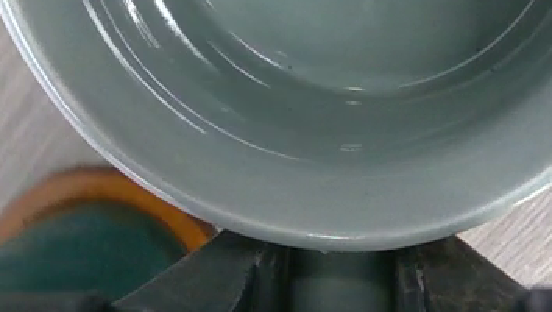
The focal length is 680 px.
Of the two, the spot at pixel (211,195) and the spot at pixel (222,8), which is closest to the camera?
The spot at pixel (211,195)
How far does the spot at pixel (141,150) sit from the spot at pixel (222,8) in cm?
Around 4.2 cm
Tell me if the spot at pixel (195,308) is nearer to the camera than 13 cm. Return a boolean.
True
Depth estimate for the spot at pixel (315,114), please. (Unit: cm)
Around 11.6 cm
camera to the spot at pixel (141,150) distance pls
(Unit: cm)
Around 9.4 cm
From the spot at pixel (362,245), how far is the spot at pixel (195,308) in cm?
Around 2.5 cm
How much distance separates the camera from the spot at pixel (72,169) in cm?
Around 29.2 cm
